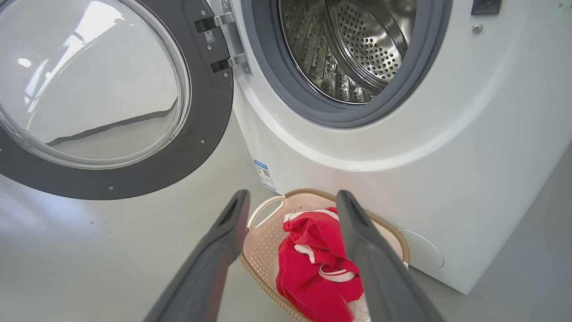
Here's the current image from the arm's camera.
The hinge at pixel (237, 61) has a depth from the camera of 46.1 cm.
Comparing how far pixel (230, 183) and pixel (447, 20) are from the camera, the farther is pixel (230, 183).
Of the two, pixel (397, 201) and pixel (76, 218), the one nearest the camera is pixel (397, 201).
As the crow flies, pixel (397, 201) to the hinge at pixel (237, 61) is 42.0 cm.
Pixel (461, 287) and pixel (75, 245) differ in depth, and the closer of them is pixel (461, 287).
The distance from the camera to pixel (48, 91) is 33.0 cm.
